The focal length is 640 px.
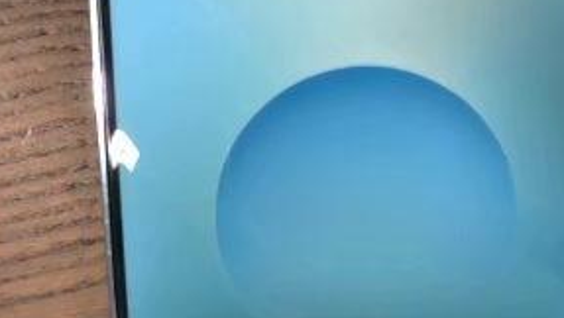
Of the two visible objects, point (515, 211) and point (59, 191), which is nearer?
point (515, 211)

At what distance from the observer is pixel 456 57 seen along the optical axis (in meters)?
0.075

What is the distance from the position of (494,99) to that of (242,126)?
3.1cm

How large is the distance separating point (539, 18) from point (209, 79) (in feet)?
0.132

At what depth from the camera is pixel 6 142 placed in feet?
0.318

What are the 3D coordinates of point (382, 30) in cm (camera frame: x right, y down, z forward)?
(1.2, -1.5, 7.6)

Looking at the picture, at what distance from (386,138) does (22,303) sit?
62mm

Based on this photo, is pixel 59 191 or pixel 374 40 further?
pixel 59 191

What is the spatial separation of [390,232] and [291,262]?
1.3cm

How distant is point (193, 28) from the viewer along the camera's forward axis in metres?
0.078

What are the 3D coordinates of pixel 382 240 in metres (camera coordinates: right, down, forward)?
(0.013, 0.010, 0.079)

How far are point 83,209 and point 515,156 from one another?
0.062 meters

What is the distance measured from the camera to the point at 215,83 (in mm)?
79

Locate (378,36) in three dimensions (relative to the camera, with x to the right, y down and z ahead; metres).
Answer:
(0.012, -0.015, 0.076)

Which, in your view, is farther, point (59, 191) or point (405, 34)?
point (59, 191)

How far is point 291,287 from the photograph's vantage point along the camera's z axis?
0.263ft

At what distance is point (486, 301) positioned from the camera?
0.079 meters

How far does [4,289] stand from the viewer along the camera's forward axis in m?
0.100

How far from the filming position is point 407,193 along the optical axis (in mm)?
78

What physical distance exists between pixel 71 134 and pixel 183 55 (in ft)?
0.088

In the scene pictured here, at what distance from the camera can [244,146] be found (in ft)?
0.260
